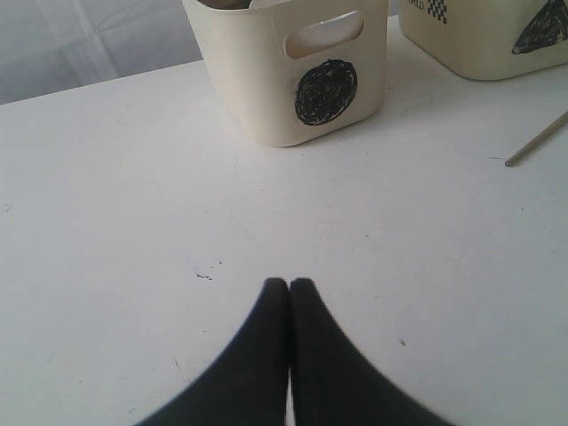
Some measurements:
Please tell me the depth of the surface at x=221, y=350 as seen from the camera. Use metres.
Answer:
It's 0.288 metres away.
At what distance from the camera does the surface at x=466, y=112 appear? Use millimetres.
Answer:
462 millimetres from the camera.
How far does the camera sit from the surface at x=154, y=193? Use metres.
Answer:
Looks like 0.445 metres.
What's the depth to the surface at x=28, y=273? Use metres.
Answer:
It's about 0.380 metres away.
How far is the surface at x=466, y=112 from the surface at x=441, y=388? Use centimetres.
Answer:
The distance is about 31.0 centimetres.
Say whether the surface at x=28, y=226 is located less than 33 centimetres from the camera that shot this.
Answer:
No.
